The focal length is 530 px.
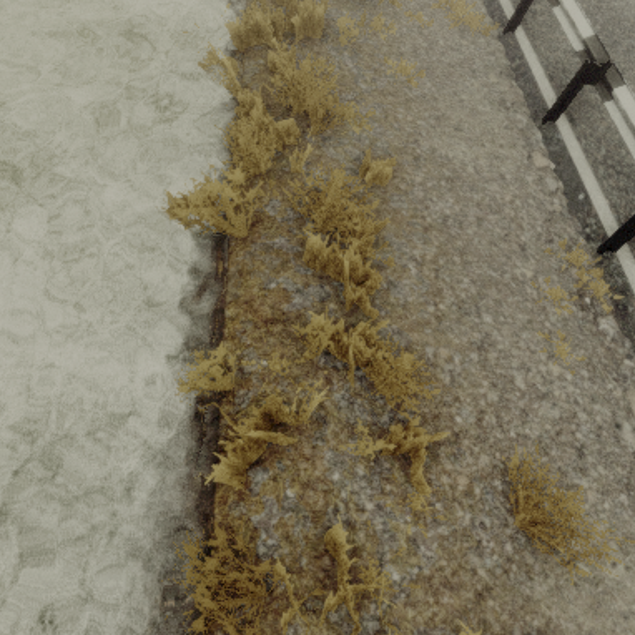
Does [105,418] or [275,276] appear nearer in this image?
[105,418]

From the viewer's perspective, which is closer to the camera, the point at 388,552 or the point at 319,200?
the point at 388,552

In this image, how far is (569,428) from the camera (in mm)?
4273

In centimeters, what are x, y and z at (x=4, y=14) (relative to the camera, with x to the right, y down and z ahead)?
(-373, -361, 590)

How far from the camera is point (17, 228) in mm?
4467

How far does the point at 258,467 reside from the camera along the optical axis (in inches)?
140

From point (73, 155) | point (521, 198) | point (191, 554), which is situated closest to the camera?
point (191, 554)

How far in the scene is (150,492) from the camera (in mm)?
3572

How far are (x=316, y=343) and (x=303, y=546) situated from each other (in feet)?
4.15

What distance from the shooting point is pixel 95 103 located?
5453 millimetres

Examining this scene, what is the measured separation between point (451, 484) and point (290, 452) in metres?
1.13

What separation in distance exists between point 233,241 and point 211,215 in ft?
1.37

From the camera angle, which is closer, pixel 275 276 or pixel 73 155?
pixel 275 276

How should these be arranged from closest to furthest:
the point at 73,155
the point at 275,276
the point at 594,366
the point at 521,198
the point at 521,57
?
1. the point at 275,276
2. the point at 594,366
3. the point at 73,155
4. the point at 521,198
5. the point at 521,57

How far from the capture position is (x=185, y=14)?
6.62m

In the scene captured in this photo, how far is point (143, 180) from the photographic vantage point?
5039 millimetres

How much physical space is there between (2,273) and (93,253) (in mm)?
723

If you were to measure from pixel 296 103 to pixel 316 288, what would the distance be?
2.09 m

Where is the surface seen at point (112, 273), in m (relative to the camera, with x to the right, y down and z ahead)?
(-1.76, -0.39, 4.44)

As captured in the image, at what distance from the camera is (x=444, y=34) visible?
23.6 ft

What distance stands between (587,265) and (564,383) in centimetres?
147

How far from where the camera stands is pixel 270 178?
16.3ft

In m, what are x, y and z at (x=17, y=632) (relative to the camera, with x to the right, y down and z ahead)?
(-1.73, 1.79, 3.12)
